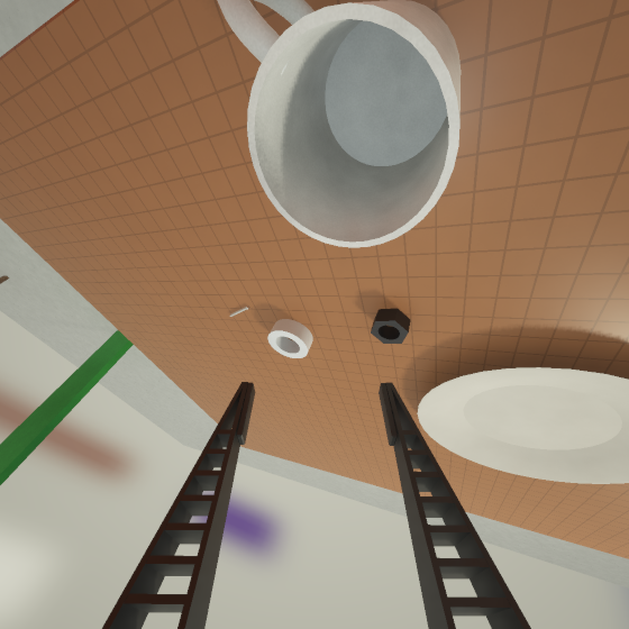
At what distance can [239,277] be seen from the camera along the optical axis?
0.319m

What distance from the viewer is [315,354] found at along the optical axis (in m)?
0.380

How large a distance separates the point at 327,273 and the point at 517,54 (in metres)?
0.181

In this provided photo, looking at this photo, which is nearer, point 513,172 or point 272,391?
point 513,172

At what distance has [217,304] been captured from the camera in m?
0.373

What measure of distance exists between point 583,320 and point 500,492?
427mm

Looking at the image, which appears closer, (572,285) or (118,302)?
(572,285)

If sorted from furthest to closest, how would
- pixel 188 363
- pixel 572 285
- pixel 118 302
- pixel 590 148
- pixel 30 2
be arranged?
1. pixel 30 2
2. pixel 188 363
3. pixel 118 302
4. pixel 572 285
5. pixel 590 148

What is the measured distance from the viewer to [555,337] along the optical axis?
240 millimetres

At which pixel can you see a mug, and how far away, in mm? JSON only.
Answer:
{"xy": [352, 115], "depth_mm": 172}

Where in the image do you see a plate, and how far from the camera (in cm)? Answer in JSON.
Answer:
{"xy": [535, 422], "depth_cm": 32.3}

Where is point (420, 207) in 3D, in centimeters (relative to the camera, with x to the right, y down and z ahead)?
(4.1, -4.2, 11.1)

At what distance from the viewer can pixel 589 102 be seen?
0.140m

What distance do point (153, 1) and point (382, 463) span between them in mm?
683

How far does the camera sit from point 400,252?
23.1 cm

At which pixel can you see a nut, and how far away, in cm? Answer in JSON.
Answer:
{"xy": [389, 331], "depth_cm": 29.1}

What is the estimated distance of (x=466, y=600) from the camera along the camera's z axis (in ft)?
0.238

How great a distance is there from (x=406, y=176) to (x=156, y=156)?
210mm

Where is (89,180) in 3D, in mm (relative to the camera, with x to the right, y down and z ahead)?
(-226, -134, 288)

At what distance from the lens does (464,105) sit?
6.11 inches
